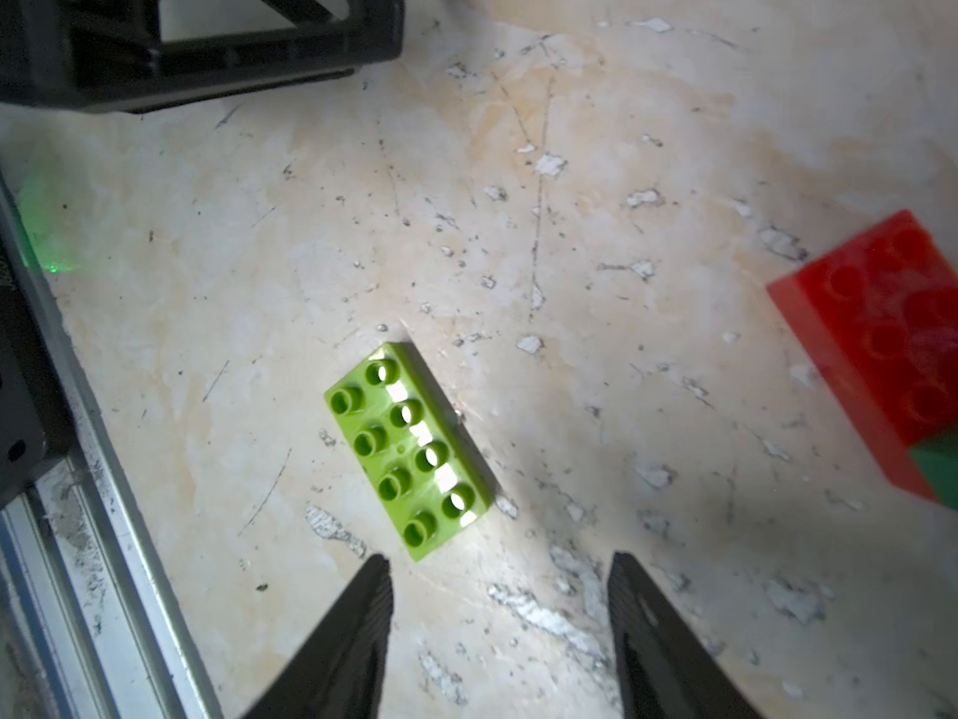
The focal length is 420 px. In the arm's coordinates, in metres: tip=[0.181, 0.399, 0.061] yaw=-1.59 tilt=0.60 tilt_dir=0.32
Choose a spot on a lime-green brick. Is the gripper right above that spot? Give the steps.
Lime-green brick: pixel (410, 452)
Where the gripper would land: (521, 512)
Gap right in the image ≈ -0.034 m
Gap up in the image ≈ 0.018 m
Image right, in the arm's axes = (cos(yaw), sin(yaw)) = (cos(-1.59), sin(-1.59)) = (-0.019, -1.000)
Image up, in the arm's axes = (-sin(yaw), cos(yaw)) = (1.000, -0.019)
Move = gap right × image right + gap up × image up = -0.034 × (-0.019, -1.000) + 0.018 × (1.000, -0.019) = (0.019, 0.034) m
New position = tip + move = (0.181, 0.399) + (0.019, 0.034) = (0.200, 0.433) m
Length of the move = √(0.019² + 0.034²) = 0.039 m
Lined up (within 0.02 m)? 0.039 ≥ 0.02, so no
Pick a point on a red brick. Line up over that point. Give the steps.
Red brick: pixel (904, 347)
Where the gripper would land: (521, 512)
Gap right in the image ≈ 0.099 m
Gap up in the image ≈ 0.049 m
Image right, in the arm's axes = (cos(yaw), sin(yaw)) = (cos(-1.59), sin(-1.59)) = (-0.019, -1.000)
Image up, in the arm's axes = (-sin(yaw), cos(yaw)) = (1.000, -0.019)
Move = gap right × image right + gap up × image up = 0.099 × (-0.019, -1.000) + 0.049 × (1.000, -0.019) = (0.047, -0.100) m
New position = tip + move = (0.181, 0.399) + (0.047, -0.100) = (0.228, 0.299) m
Length of the move = √(0.047² + (-0.100)²) = 0.110 m
Lined up to begin with (within 0.02 m)? 0.110 ≥ 0.02, so no
